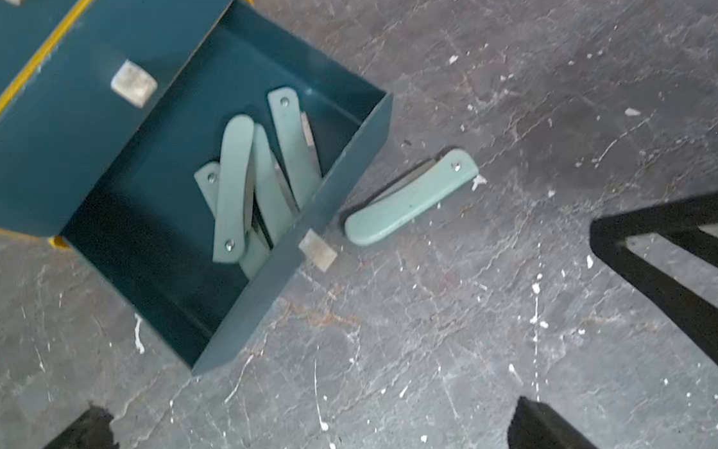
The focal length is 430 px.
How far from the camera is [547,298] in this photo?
0.931 feet

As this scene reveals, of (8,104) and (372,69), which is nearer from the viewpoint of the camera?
(8,104)

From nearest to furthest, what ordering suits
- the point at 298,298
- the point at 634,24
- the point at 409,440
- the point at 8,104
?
1. the point at 8,104
2. the point at 409,440
3. the point at 298,298
4. the point at 634,24

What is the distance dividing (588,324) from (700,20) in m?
0.214

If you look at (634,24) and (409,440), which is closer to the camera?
(409,440)

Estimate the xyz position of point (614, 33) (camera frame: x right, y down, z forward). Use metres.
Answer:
(0.178, -0.127, 0.316)

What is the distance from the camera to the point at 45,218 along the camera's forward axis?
21.6 centimetres

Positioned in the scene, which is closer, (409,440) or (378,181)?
(409,440)

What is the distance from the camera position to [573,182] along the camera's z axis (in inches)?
11.71

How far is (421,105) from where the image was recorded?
315 millimetres

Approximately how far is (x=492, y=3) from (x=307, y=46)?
15.5cm

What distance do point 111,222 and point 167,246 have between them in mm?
49

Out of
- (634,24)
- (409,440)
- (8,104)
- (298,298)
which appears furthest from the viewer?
(634,24)

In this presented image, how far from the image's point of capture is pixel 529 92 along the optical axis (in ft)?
1.023

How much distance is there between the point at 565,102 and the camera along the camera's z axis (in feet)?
1.012

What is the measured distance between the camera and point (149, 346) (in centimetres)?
29.3

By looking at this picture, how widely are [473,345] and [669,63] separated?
22.4 centimetres

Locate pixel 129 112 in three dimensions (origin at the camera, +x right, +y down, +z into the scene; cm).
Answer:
(-13.0, -6.0, 22.7)

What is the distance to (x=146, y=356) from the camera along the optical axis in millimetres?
291

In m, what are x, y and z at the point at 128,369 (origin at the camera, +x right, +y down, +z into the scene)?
(-0.161, 0.093, 0.290)

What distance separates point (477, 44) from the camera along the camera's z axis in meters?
0.321

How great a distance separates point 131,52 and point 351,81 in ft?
0.419

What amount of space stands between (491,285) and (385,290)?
6.6 centimetres
